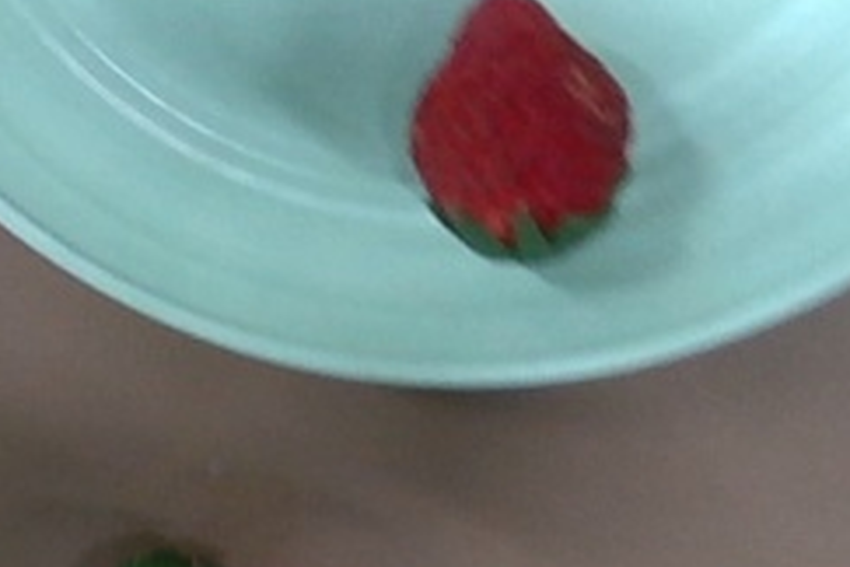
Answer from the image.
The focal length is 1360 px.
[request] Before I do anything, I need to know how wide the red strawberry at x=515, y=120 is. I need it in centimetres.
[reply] 3.0
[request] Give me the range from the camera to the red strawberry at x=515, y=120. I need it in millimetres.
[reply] 183
